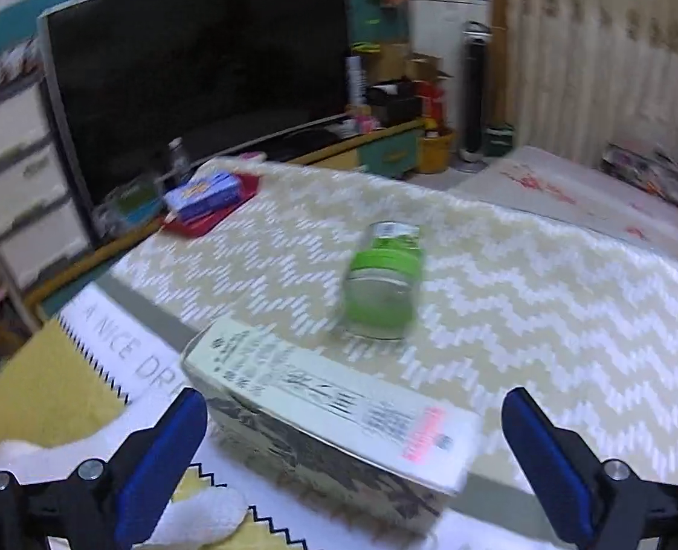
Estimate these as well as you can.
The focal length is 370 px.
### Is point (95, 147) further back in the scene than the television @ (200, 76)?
nope

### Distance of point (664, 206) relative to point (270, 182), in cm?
213.8 cm

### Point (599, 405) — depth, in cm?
17.2 cm

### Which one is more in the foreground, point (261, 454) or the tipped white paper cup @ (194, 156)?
not in this picture

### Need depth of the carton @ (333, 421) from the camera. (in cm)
11.6 cm

